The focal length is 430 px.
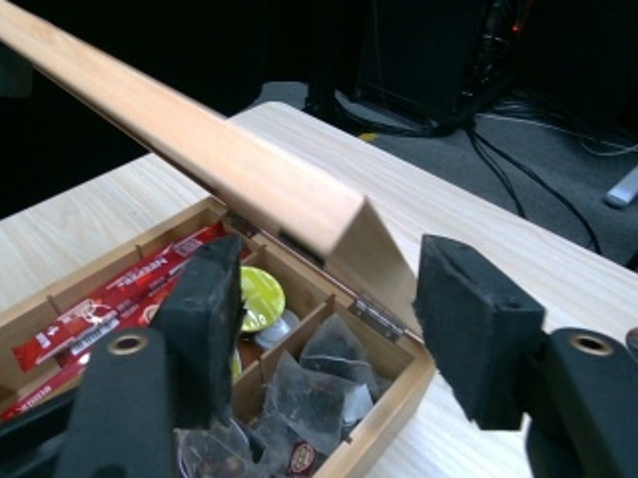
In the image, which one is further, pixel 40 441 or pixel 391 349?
pixel 391 349

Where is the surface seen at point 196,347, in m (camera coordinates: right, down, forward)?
(-0.020, 0.018, 0.069)

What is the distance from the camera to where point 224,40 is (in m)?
1.259

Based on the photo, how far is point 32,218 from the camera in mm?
446

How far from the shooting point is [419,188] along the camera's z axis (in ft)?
1.721

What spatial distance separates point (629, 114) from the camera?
1876 mm

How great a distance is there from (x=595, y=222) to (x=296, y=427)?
1.585 meters

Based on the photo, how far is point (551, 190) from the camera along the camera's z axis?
1625mm

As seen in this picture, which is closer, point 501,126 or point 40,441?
point 40,441

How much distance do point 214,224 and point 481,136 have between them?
1.752m

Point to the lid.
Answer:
(220, 162)

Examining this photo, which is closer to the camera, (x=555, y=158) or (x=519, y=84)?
(x=555, y=158)

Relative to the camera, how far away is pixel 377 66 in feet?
5.835

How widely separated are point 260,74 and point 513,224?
123.1 centimetres

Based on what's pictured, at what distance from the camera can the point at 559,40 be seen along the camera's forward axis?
179.0 cm

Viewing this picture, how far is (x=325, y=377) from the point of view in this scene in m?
0.264

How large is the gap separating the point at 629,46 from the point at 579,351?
183.6cm

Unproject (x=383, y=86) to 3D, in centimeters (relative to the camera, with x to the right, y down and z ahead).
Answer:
(26.6, -63.5, 181.9)
